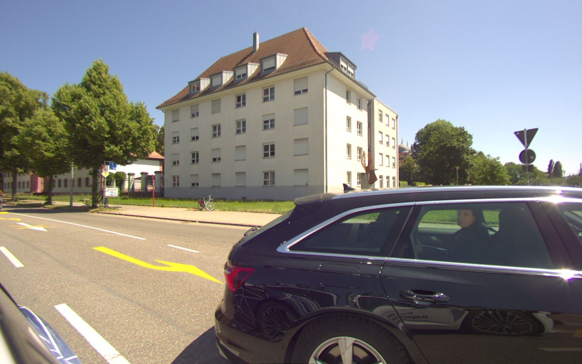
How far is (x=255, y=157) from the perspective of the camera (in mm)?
30326

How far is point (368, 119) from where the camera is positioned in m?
34.2

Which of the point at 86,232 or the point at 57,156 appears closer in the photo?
the point at 86,232

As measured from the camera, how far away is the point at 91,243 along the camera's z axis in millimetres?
8283

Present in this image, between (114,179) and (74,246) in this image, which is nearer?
(74,246)

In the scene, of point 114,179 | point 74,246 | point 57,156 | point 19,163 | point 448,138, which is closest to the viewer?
point 74,246

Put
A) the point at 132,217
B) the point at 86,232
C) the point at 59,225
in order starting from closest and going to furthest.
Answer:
1. the point at 86,232
2. the point at 59,225
3. the point at 132,217

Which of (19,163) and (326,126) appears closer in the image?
(326,126)

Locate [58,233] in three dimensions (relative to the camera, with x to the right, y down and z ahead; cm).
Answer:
(-798, 179, 1060)

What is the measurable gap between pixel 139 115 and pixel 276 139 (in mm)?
11816

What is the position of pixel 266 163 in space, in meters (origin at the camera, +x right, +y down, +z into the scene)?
(-1.97, -1.67, 29.47)

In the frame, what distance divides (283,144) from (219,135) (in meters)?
9.25

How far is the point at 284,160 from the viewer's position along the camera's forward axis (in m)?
28.3

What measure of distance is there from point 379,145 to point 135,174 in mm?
41557

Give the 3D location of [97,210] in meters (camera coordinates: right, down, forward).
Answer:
(-13.70, 2.12, 21.94)

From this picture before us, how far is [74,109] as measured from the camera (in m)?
21.6

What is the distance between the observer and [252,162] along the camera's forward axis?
30.6 meters

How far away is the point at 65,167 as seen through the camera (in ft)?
93.5

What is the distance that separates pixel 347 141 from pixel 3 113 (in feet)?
125

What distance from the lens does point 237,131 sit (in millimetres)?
31973

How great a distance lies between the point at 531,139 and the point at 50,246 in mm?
16612

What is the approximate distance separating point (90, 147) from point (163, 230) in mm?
14951

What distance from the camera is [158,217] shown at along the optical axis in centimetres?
1783
